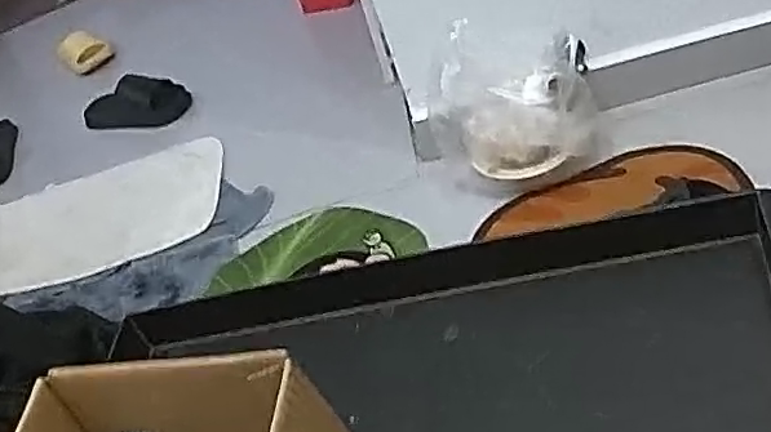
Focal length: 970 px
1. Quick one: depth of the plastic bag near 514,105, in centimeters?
About 125.0 cm.
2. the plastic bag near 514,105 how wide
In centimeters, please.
Close to 22.1 cm.
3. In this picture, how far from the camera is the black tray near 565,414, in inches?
It's 18.5 in away.
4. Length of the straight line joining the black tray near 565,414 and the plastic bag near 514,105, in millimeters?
About 844 mm.
